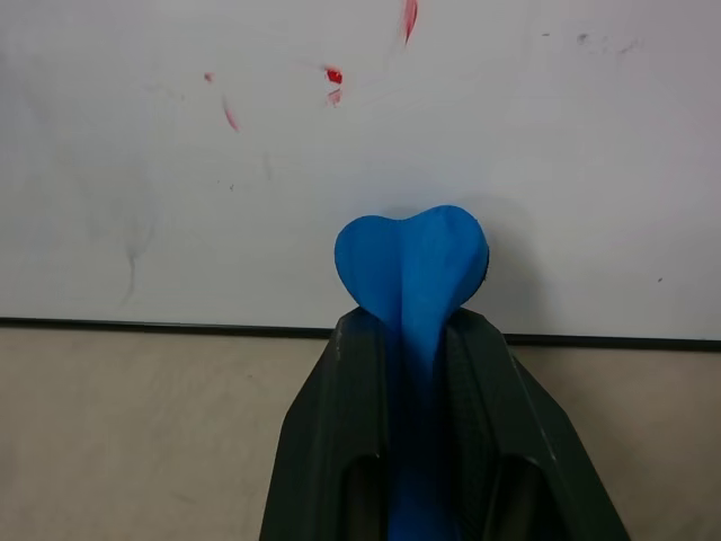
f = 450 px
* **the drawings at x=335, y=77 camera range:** 3.6 in
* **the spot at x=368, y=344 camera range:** 3.0 in
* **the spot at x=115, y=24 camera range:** 3.4 in
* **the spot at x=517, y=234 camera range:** 4.3 in
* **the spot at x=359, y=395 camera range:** 2.5 in
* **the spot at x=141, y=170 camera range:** 4.1 in
